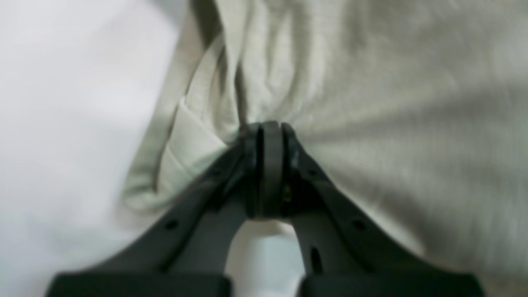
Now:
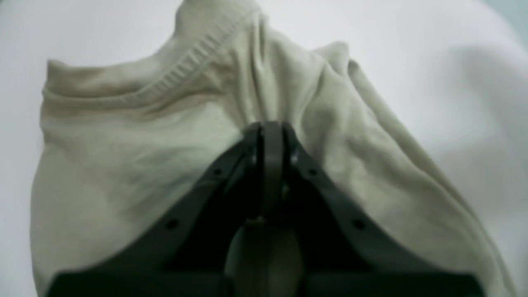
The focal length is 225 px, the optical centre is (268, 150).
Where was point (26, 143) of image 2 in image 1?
[138, 25]
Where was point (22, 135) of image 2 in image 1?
[127, 17]
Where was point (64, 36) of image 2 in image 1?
out of view
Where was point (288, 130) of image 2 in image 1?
on the gripper
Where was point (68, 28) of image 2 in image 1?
out of view
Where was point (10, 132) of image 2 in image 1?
[107, 17]
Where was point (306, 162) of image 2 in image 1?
on the gripper
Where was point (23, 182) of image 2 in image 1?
[159, 67]
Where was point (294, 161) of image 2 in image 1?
on the gripper
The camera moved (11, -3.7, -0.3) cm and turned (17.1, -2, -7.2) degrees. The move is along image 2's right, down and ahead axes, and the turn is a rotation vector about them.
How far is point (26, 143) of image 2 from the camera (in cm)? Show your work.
Match in image 1: (138, 25)
Lens distortion: too large to triangulate
Estimated depth ≈ 16.1 cm
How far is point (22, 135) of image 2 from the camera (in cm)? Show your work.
Match in image 1: (127, 17)
Lens distortion: too large to triangulate
Estimated depth ≈ 16.5 cm
